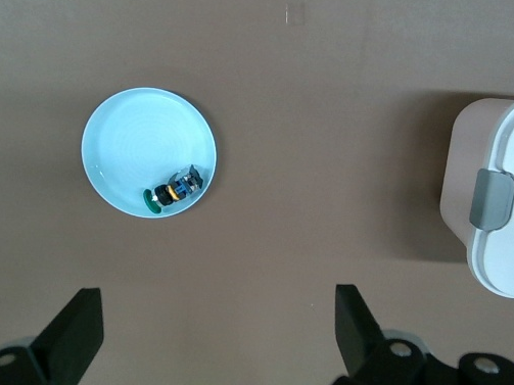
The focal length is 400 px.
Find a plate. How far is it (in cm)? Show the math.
Pixel: (136, 144)
Endpoints: (81, 153), (217, 153)
Apparent span = 217 − 81 = 136 px
Actual span ≈ 18.8 cm
Depth = focal length × actual span ÷ apparent span = 400 × 18.8 ÷ 136 = 55.3 cm
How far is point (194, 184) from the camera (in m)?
0.552
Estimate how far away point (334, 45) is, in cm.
52.9
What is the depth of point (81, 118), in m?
0.557
